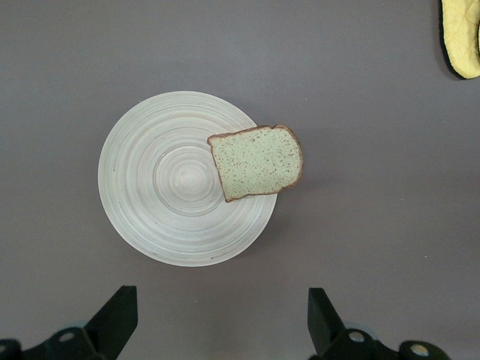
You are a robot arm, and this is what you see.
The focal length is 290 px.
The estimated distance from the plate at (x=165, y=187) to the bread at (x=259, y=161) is 17.6 centimeters.
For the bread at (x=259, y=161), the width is 14.2 centimeters.
